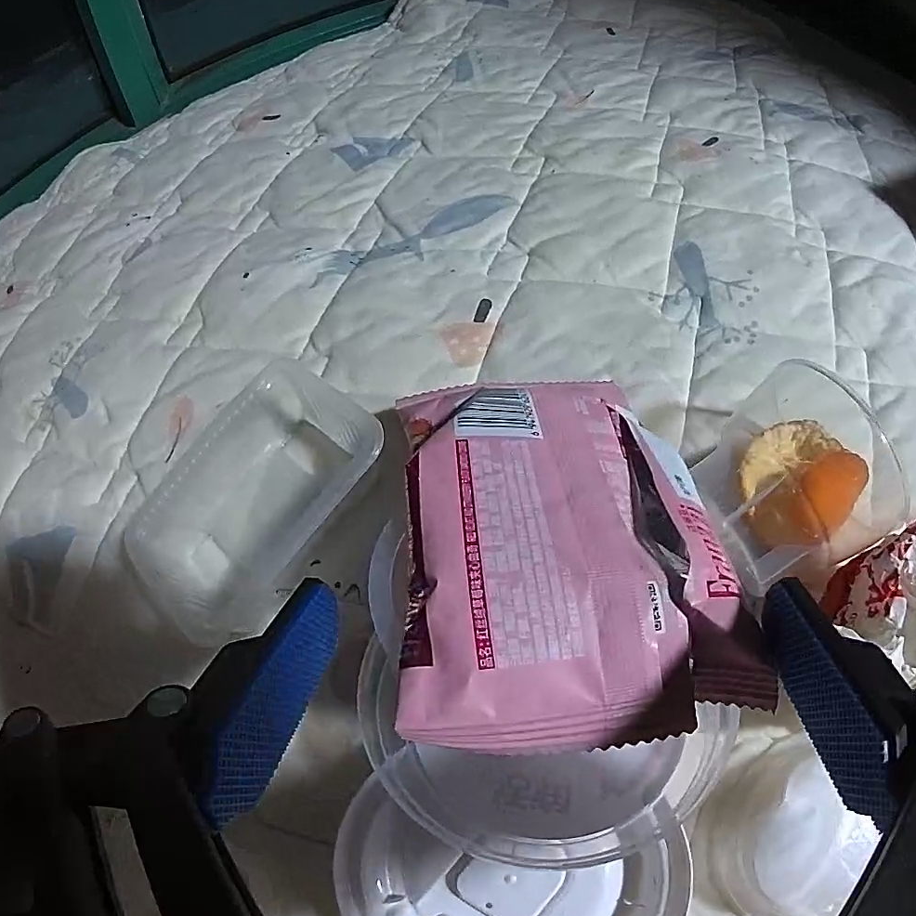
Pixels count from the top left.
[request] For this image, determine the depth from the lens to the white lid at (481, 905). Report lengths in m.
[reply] 0.122 m
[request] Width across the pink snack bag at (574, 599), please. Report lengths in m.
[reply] 0.069 m
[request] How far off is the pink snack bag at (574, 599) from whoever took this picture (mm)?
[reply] 109 mm
